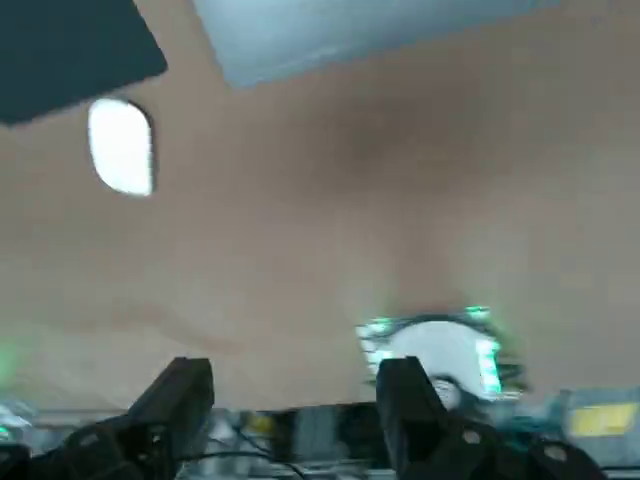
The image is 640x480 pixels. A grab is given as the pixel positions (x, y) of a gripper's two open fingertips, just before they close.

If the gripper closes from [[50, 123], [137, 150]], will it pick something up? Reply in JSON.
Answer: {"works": false, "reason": "finger_hits_object"}

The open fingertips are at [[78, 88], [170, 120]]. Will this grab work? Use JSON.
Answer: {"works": false, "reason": "slips"}

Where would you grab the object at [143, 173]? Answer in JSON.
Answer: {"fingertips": [[86, 134], [163, 156]]}

